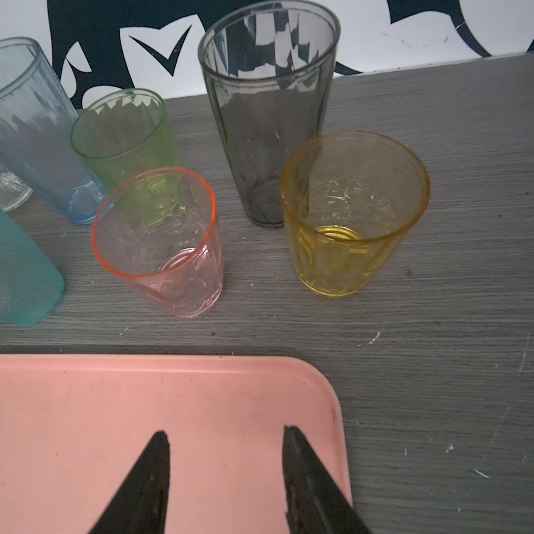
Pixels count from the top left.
> Which direction, left or right, would a camera pan that heads toward the tall blue tumbler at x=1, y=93?
left
> As the wrist camera sees it, which direction, right or left, brings the gripper toward contact with the tall blue tumbler?
left
